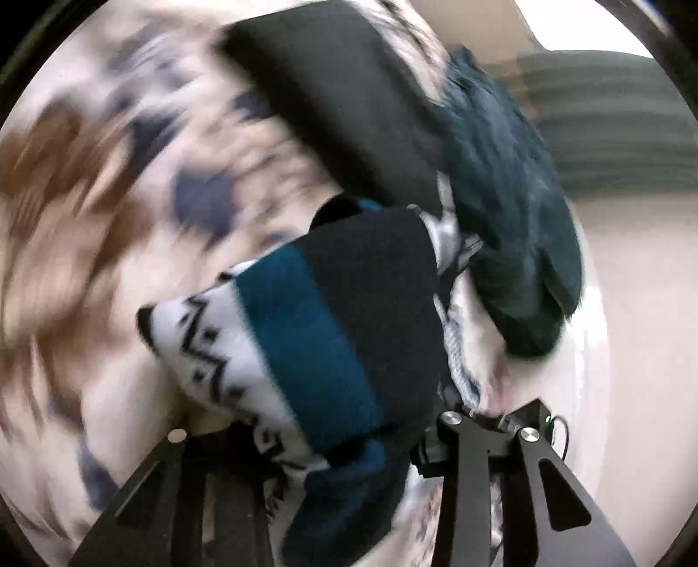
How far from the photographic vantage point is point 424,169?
0.30m

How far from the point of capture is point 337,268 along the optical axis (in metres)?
0.07

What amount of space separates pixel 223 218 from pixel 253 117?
81 mm

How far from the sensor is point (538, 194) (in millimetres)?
496

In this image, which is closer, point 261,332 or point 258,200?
point 261,332

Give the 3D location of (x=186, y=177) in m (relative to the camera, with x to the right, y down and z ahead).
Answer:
(-0.089, -0.062, 0.114)

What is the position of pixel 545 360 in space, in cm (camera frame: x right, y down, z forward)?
(71.8, 25.1, 78.2)

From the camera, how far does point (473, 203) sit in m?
0.42

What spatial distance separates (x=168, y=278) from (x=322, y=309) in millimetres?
93

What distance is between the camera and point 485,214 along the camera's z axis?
0.42 metres

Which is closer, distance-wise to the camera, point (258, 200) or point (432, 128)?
point (258, 200)

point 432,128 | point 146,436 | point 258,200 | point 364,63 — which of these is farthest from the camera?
point 432,128

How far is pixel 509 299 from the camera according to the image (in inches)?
19.68

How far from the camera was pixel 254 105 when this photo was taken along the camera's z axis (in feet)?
0.48

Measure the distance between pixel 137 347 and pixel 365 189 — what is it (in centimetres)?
20.6

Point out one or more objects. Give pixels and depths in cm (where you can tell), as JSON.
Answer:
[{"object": "dark teal garment", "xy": [506, 210], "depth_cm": 42.9}, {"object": "floral blanket", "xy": [108, 183]}, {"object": "folded black garment", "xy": [349, 96], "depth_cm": 19.0}]

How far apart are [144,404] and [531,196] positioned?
69.0 centimetres

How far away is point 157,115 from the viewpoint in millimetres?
91
